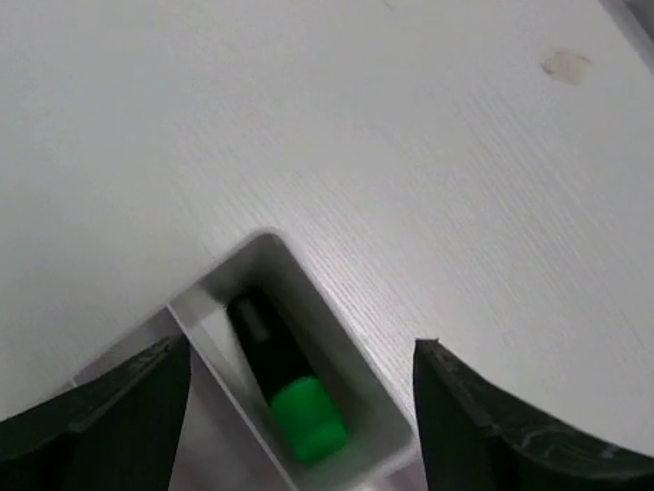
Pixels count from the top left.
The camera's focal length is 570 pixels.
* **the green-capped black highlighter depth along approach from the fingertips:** 3.7 centimeters.
